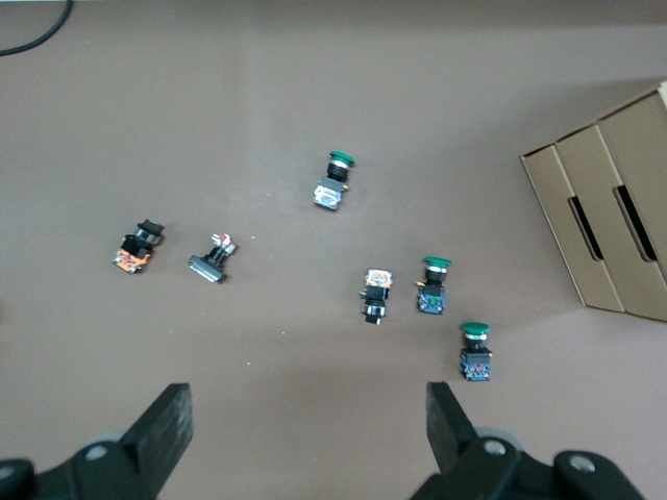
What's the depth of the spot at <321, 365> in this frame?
23.0 inches.
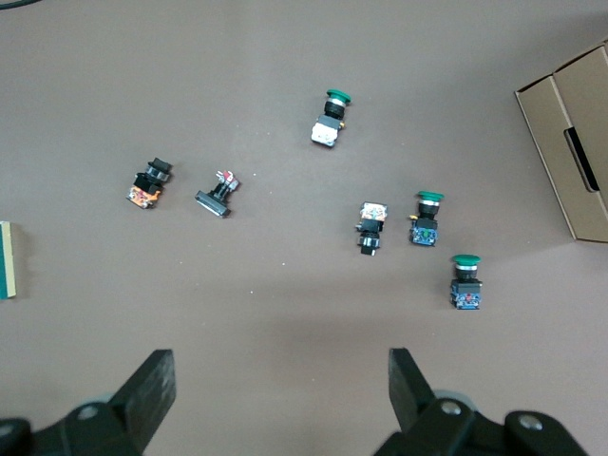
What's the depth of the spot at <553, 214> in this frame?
21.6 inches.
